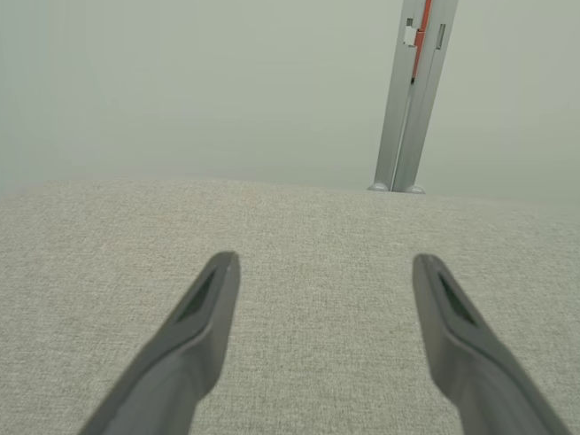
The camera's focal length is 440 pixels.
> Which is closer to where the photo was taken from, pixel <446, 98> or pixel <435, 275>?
The nearer one is pixel <435, 275>.
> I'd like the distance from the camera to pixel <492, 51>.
25 in.
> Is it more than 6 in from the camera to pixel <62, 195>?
yes
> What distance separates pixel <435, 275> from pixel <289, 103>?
They're about 25 in apart.
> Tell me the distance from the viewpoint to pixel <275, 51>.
I'd say 26 in.
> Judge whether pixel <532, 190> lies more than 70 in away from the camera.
no
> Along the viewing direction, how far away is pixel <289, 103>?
About 27 in.
